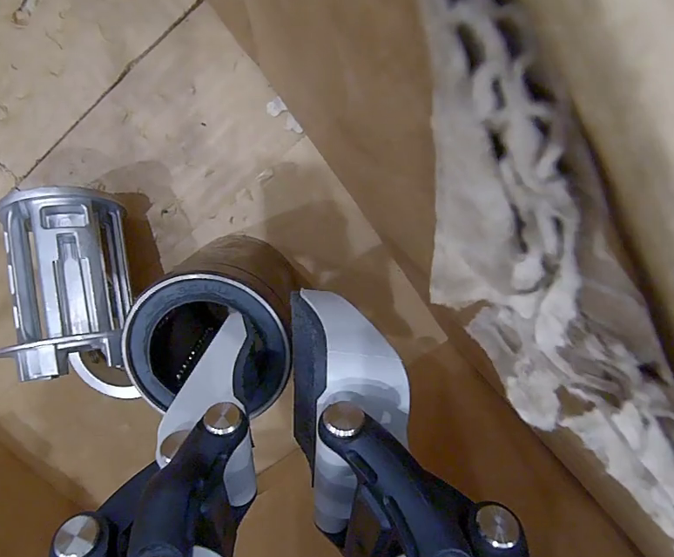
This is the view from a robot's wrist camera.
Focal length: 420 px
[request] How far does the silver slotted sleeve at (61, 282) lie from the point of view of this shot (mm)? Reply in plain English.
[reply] I'd say 142 millimetres.
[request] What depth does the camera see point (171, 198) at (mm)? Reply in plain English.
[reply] It's about 180 millimetres away.
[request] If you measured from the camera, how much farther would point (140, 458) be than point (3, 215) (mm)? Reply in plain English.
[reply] By about 68 millimetres.
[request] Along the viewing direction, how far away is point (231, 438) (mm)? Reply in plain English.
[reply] Somewhere near 76 millimetres.
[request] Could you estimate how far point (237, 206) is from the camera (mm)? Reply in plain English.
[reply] That's 183 millimetres.
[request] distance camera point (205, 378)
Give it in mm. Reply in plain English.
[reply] Close to 90 millimetres.
